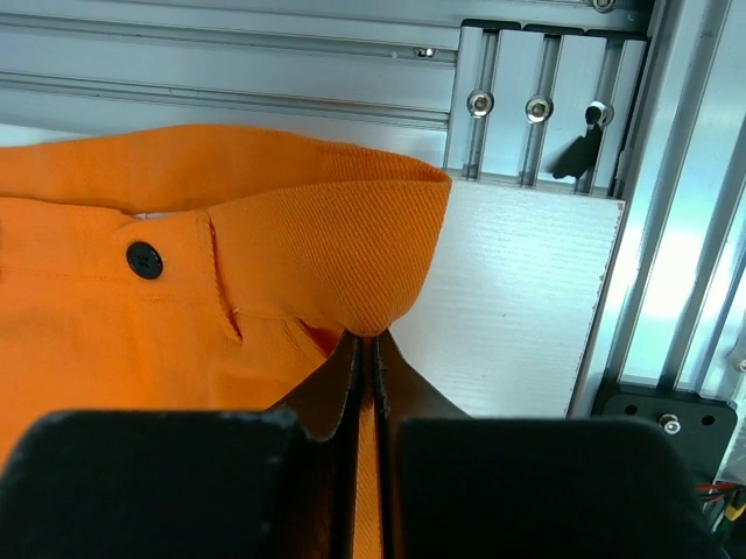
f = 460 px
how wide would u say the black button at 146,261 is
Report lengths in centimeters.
~2 centimeters
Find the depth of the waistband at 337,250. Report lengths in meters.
~0.15 meters
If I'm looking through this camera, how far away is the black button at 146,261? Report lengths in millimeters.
~237 millimeters
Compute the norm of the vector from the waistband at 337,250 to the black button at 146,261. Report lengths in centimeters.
~14 centimeters
